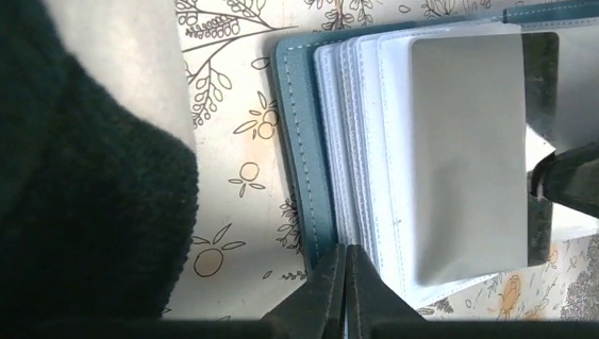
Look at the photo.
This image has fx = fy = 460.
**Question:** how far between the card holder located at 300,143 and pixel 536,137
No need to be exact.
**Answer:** Approximately 8 centimetres

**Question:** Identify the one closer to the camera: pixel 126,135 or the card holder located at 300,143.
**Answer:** Pixel 126,135

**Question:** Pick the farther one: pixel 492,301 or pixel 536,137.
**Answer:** Pixel 492,301

